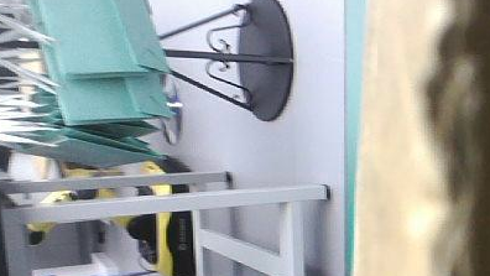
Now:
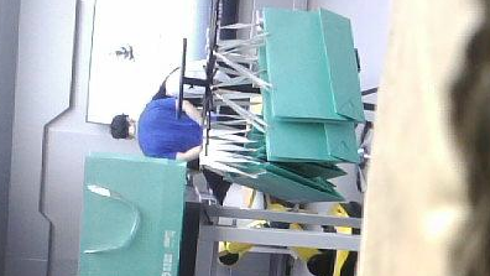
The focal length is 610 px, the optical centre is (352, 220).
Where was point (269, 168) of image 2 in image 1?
[69, 134]
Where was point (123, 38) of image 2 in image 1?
out of view
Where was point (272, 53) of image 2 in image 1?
[46, 1]
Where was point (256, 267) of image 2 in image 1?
[63, 240]
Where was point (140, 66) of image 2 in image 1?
out of view
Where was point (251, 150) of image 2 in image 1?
[43, 115]
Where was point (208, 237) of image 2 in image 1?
[12, 221]
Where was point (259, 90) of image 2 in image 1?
[37, 45]
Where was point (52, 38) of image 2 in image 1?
out of view
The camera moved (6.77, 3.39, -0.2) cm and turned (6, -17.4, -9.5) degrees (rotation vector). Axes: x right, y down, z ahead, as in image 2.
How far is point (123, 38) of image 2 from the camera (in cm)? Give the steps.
In image 1: out of view, so can't triangulate
Depth by eye ~ 577.5 cm
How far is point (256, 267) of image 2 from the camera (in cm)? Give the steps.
In image 1: (63, 240)
Lens distortion: small
Without the rotation = (63, 240) rotated by (-6, 17.4, 9.5) degrees = (261, 270)
Disparity in x = 261 - 256 = 5 px, too small to triangulate
Depth by eye ~ 555.2 cm
